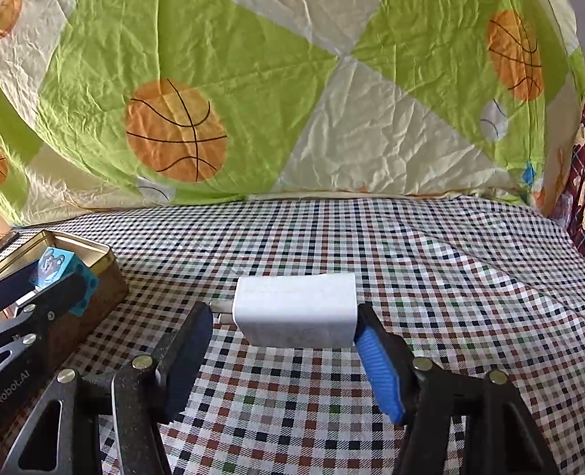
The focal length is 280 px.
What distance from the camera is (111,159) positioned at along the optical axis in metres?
0.36

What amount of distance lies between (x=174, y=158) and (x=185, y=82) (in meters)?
0.11

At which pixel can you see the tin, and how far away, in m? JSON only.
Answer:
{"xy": [106, 281], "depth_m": 0.218}

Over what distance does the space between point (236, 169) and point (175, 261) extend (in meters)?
0.15

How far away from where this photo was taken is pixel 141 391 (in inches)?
2.31

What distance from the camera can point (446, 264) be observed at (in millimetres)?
262

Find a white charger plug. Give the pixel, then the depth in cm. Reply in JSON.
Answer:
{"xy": [295, 309], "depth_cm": 9.8}

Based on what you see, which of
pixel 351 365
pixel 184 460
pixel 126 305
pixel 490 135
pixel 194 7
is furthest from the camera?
pixel 490 135

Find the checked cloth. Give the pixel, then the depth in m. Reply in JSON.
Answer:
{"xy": [367, 250], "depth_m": 0.296}

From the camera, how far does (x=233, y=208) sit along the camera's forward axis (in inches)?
16.34

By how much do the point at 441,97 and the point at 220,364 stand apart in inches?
16.26

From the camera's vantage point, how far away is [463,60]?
0.28m

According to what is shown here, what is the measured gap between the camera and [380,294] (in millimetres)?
235

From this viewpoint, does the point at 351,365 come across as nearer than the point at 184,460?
No

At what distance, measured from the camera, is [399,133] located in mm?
345

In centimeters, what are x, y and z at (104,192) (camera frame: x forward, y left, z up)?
(41.1, 33.8, 8.2)

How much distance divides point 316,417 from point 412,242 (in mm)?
225

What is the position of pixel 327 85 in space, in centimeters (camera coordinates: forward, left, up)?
(31.6, -4.6, 19.5)

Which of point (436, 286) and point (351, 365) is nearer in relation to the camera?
point (351, 365)

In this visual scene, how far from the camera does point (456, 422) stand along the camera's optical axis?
0.398 feet
